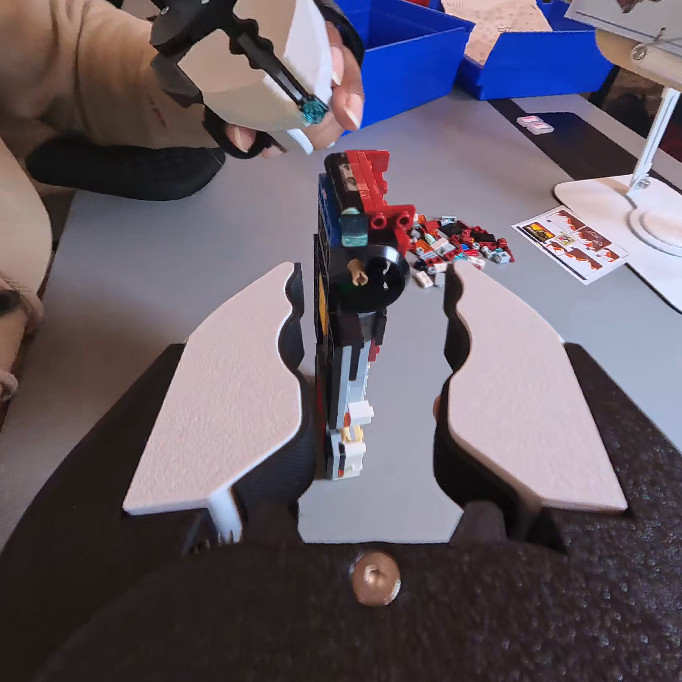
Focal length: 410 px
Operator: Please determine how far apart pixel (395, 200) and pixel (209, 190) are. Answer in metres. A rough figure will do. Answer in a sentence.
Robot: The segment joining pixel (395, 200) and pixel (209, 190) has a length of 0.20 m.
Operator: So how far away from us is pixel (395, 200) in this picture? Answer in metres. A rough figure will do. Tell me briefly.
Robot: Pixel (395, 200) sits 0.43 m from the camera.
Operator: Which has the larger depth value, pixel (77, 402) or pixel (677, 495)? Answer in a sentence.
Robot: Between pixel (77, 402) and pixel (677, 495), the one lying at greater depth is pixel (77, 402).
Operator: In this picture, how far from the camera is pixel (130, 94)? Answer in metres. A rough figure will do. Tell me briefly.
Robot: The photo places pixel (130, 94) at a depth of 0.33 m.
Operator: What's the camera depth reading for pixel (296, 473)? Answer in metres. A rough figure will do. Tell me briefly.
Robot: Pixel (296, 473) lies at roughly 0.08 m from the camera.
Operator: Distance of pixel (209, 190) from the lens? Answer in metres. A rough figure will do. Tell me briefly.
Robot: In camera coordinates, pixel (209, 190) has a depth of 0.42 m.
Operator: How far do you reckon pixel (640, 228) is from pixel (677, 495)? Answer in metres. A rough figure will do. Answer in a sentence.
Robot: Measured point to point, pixel (640, 228) and pixel (677, 495) are 0.46 m apart.
